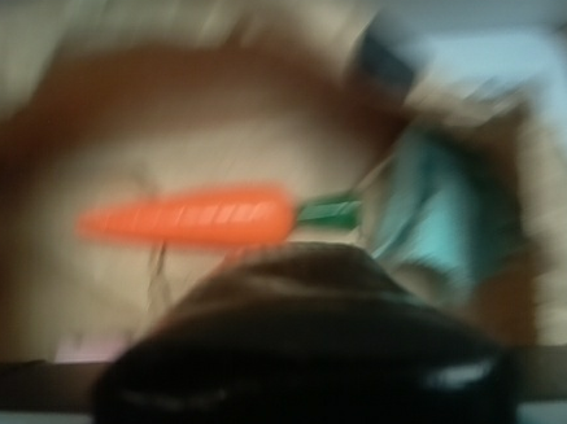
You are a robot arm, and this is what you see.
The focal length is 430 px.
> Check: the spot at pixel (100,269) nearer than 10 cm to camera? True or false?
false
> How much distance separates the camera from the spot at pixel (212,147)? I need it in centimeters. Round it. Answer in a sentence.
From the viewpoint of this photo, the spot at pixel (212,147) is 21 cm away.
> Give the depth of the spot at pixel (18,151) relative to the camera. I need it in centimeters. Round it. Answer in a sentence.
The distance between the lens and the spot at pixel (18,151) is 19 cm.
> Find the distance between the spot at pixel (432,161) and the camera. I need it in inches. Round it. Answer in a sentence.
Measured from the camera, the spot at pixel (432,161) is 7 in away.
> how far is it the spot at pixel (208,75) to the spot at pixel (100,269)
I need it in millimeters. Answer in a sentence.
A straight line from the spot at pixel (208,75) to the spot at pixel (100,269) would be 102 mm long.
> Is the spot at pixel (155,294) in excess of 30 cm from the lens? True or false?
false
